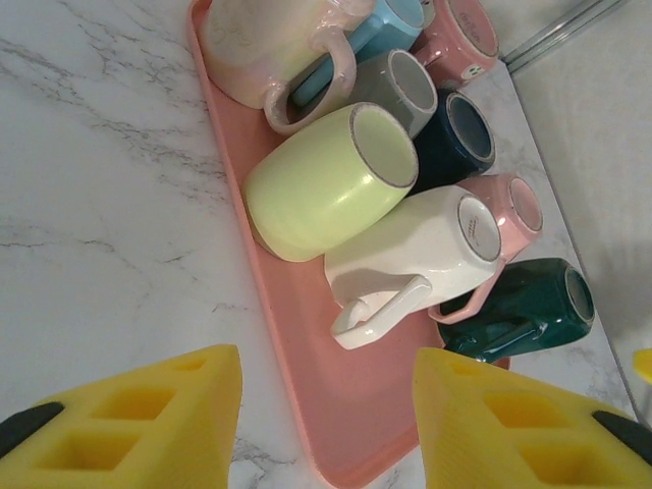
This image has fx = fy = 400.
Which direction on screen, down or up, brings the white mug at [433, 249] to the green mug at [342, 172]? up
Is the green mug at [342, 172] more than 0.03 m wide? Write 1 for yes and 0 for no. 1
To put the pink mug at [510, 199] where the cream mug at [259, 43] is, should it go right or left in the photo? left
